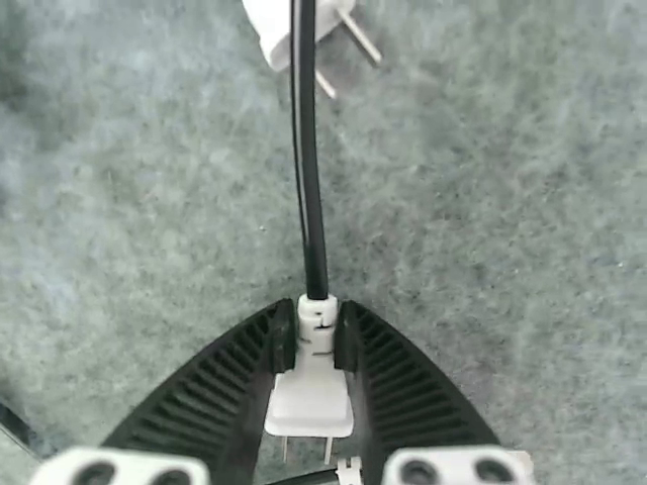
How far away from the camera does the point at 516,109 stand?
0.407 feet

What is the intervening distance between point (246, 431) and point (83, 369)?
0.07 meters

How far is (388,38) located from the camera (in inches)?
4.60

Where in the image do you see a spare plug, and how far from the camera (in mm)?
(273, 22), 106 mm

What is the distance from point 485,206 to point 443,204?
0.01m

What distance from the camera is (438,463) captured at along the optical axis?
2.87 inches

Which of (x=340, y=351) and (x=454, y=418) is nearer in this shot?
(x=454, y=418)

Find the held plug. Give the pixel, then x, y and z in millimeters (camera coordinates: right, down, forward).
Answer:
[311, 393], at (-2, 42, 124)

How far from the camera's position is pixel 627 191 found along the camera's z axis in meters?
0.13

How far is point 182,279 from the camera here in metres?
0.13

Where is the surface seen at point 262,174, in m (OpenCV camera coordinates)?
(-0.015, -0.017, 0.124)

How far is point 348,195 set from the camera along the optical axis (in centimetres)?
12.7

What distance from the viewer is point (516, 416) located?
14.4cm

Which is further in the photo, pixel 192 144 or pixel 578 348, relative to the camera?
pixel 578 348

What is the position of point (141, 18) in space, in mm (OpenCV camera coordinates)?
(-43, -53, 112)

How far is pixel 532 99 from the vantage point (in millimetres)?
124

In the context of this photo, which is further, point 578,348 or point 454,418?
point 578,348

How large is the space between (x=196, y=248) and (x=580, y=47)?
11.6cm

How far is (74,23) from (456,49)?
0.10 m
